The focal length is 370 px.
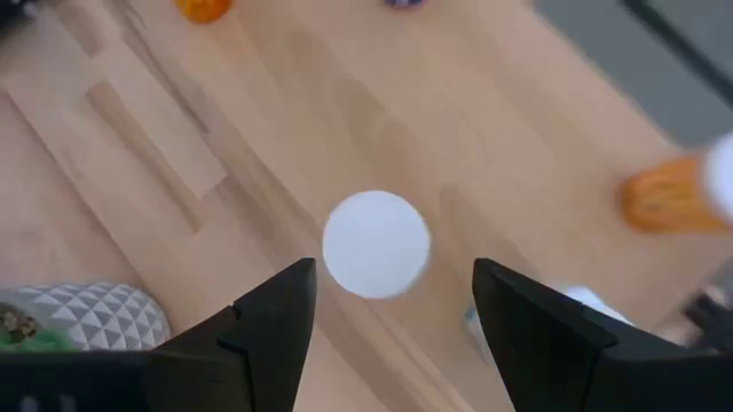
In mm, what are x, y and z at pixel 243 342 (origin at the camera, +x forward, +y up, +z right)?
(60, -22, -19)

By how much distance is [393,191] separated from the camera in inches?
8.94

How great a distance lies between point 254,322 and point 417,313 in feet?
0.54

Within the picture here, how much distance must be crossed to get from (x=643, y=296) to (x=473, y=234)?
103 mm

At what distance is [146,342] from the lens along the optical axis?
12.57 inches

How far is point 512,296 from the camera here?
0.08m

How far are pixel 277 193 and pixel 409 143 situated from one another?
19.2 centimetres

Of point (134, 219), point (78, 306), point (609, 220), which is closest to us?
point (609, 220)

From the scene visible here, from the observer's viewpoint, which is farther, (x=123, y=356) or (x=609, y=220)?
(x=609, y=220)

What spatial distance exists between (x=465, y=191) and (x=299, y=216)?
0.20 meters

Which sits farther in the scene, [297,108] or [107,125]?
[107,125]

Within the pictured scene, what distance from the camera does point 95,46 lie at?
413mm

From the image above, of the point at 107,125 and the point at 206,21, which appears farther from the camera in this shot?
the point at 107,125

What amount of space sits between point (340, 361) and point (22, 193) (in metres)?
0.38

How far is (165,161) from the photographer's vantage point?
391 mm

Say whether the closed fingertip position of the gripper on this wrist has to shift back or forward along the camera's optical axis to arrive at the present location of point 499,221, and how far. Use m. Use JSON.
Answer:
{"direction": "forward", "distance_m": 0.113}

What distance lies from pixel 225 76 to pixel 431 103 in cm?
13.4

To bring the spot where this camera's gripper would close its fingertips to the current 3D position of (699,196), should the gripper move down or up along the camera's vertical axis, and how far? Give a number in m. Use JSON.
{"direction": "up", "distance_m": 0.024}

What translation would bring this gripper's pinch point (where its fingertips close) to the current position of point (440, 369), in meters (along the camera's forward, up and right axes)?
(0.104, -0.074, 0.033)

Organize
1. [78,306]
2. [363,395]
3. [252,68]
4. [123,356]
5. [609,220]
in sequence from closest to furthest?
1. [123,356]
2. [609,220]
3. [252,68]
4. [78,306]
5. [363,395]

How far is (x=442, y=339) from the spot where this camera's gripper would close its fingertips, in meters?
0.12

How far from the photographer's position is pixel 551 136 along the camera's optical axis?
9.00 inches

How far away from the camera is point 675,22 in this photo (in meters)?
1.18

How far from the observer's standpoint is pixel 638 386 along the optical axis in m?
0.05

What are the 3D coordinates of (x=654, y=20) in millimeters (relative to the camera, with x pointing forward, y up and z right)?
(1183, 603, 931)

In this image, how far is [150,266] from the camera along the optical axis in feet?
1.24

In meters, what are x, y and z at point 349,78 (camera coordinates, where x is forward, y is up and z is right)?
(0.238, 0.083, -0.009)
